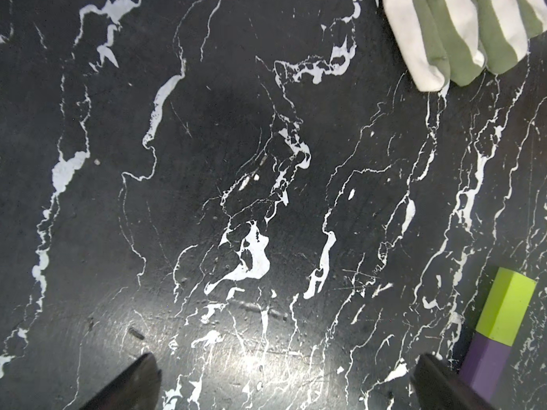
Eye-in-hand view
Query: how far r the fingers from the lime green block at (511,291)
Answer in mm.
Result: 238 mm
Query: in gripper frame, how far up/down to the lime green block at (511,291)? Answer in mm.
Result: down: 71 mm
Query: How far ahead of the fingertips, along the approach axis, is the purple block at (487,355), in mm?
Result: 96 mm
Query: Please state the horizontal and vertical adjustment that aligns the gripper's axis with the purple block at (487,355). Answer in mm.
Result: right: 173 mm, down: 119 mm
